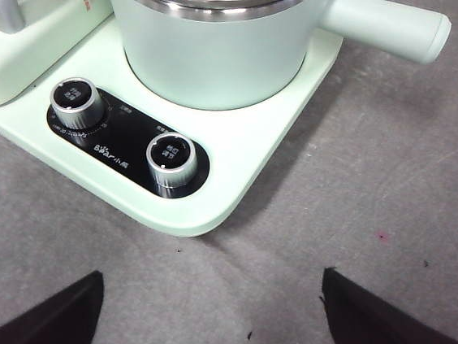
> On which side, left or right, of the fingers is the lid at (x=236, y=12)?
Right
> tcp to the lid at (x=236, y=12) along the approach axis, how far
Roughly 12.6 cm
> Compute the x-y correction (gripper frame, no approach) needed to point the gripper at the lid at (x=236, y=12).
Right 1.3 cm, up 9.2 cm
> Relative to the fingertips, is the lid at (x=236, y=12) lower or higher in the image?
Higher
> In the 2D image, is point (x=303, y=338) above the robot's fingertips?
No
